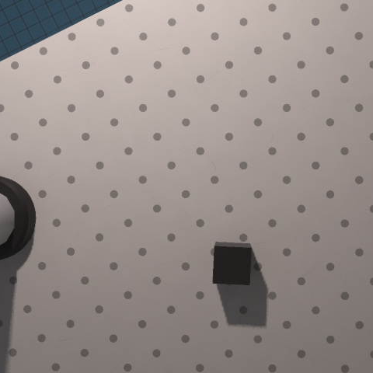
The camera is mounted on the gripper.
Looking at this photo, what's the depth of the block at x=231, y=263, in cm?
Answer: About 43.6 cm.
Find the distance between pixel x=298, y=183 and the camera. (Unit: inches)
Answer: About 18.4 in.
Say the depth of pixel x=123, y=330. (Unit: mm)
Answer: About 484 mm.
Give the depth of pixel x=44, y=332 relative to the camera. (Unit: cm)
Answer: About 49.3 cm.
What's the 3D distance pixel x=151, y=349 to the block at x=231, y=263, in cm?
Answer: About 13.5 cm.
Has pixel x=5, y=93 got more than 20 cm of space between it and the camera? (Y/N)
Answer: Y.
